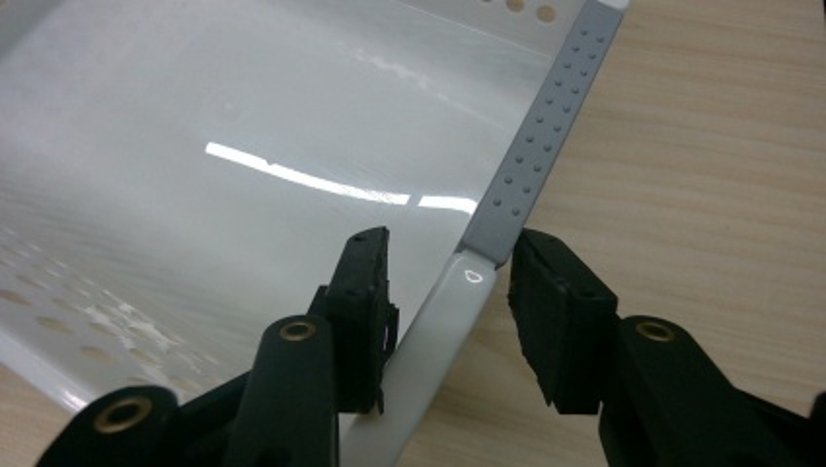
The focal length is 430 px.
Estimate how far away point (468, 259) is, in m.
0.094
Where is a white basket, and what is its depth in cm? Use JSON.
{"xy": [242, 146], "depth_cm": 19.6}
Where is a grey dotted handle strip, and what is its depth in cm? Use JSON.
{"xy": [546, 127], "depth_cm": 10.7}
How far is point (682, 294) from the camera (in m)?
0.164
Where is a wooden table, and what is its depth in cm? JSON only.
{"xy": [704, 176], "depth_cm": 18.0}
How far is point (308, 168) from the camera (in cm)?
19.2
